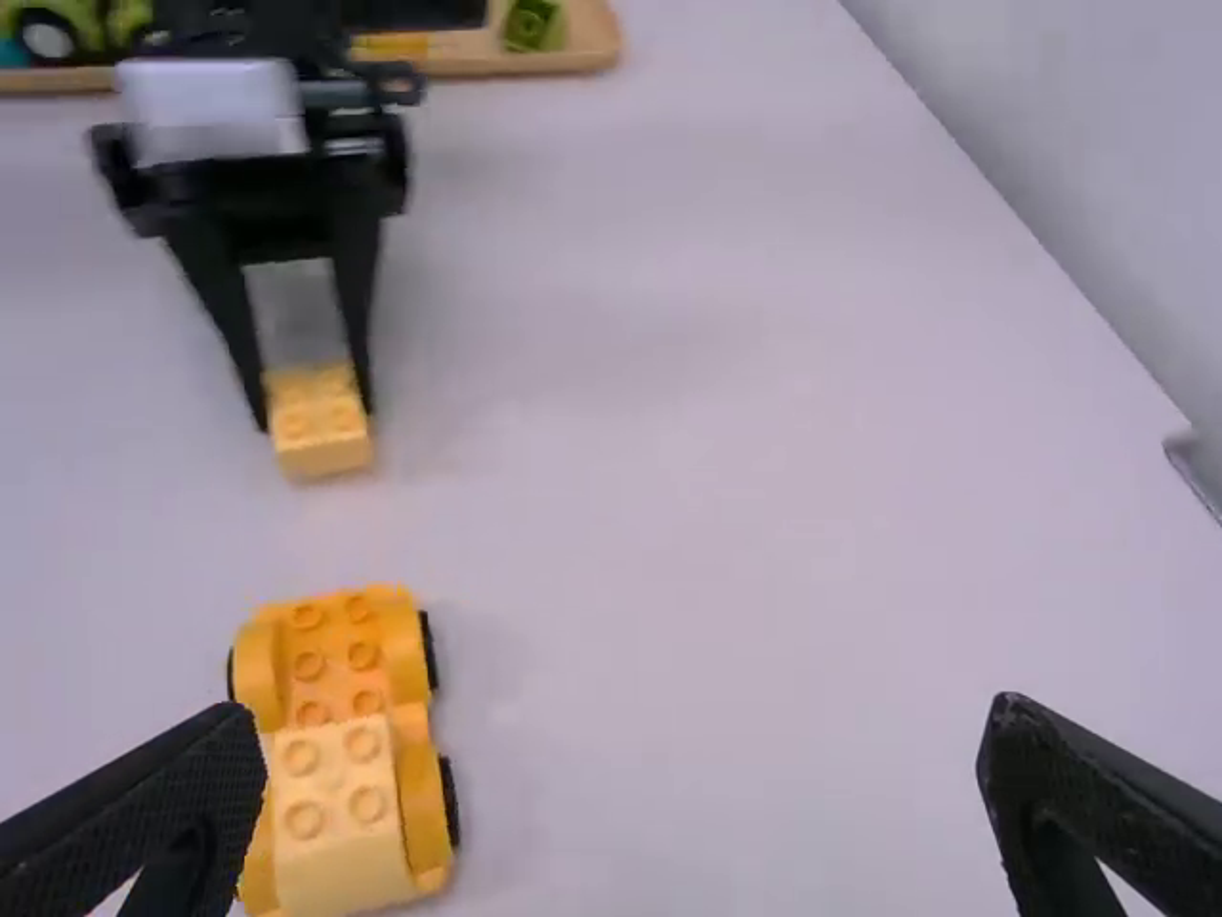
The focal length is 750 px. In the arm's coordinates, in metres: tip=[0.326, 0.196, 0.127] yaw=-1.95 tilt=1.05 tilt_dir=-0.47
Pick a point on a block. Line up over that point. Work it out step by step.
Block: pixel (316, 411)
Going straight down, the gripper lands at: (538, 874)
Offset right in the picture: about -0.092 m
Offset up in the picture: about 0.148 m
Picture right, in the arm's axes = (cos(yaw), sin(yaw)) = (cos(-1.95), sin(-1.95)) = (-0.370, -0.929)
Picture up, in the arm's axes = (-sin(yaw), cos(yaw)) = (0.929, -0.370)
Move = offset right * picture right + offset up * picture up = -0.092 * (-0.370, -0.929) + 0.148 * (0.929, -0.370) = (0.172, 0.031) m
Target = tip + move = (0.326, 0.196) + (0.172, 0.031) = (0.498, 0.227) m
Distance to move = sqrt(0.172^2 + 0.031^2) = 0.175 m
Lined up before the move (within 0.02 m)? 0.175 >= 0.02, so no
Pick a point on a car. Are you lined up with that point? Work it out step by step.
Car: pixel (333, 673)
Going straight down, the gripper lands at: (538, 874)
Offset right in the picture: about -0.068 m
Offset up in the picture: about 0.052 m
Picture right, in the arm's axes = (cos(yaw), sin(yaw)) = (cos(-1.95), sin(-1.95)) = (-0.370, -0.929)
Picture up, in the arm's axes = (-sin(yaw), cos(yaw)) = (0.929, -0.370)
Move = offset right * picture right + offset up * picture up = -0.068 * (-0.370, -0.929) + 0.052 * (0.929, -0.370) = (0.073, 0.044) m
Target = tip + move = (0.326, 0.196) + (0.073, 0.044) = (0.399, 0.240) m
Distance to move = sqrt(0.073^2 + 0.044^2) = 0.085 m
Lined up (within 0.02 m)? 0.085 >= 0.02, so no
